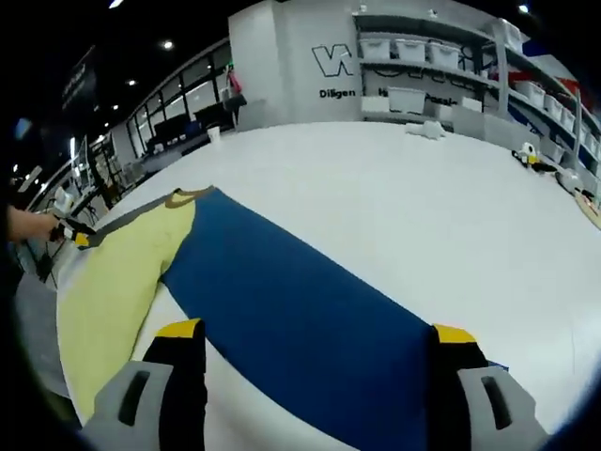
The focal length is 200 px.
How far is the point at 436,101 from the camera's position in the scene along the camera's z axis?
160.8cm

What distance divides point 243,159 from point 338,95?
2.23 m

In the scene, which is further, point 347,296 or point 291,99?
point 291,99

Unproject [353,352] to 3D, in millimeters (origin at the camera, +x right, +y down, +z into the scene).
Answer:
(26, 72, 105)

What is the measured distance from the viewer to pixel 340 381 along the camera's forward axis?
9.2cm

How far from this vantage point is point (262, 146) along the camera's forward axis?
1.891 ft

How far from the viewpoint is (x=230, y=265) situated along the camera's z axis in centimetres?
18.2

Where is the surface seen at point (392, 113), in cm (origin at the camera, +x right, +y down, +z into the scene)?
(75.5, -113.3, 148.5)

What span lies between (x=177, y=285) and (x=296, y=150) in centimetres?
41.3

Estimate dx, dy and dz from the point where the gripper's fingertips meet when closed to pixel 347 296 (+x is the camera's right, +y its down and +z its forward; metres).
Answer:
(0.016, -0.009, 0.016)

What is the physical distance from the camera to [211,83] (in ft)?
8.72

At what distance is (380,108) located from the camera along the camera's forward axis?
1.52 metres

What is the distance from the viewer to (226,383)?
97mm

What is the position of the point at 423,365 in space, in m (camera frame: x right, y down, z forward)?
(0.066, 0.077, 0.086)

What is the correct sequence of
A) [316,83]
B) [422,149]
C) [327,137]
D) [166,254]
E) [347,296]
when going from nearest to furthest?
[347,296] → [166,254] → [422,149] → [327,137] → [316,83]

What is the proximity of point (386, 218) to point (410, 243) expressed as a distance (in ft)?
0.15

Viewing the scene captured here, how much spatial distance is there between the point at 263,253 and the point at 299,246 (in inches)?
1.41

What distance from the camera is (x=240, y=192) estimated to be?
0.31 meters

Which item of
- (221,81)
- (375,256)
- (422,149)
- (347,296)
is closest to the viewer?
(347,296)

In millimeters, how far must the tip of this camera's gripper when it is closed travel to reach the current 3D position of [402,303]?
57

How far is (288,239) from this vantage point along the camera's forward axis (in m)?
0.20

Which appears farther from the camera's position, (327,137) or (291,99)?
(291,99)

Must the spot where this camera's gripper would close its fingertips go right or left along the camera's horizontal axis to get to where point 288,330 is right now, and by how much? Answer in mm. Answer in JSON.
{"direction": "left", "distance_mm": 27}

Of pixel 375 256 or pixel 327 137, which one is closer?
pixel 375 256

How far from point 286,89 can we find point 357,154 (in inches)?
93.02

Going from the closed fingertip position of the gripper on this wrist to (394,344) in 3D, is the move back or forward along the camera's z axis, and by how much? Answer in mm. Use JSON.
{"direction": "back", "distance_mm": 26}

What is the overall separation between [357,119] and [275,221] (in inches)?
97.13
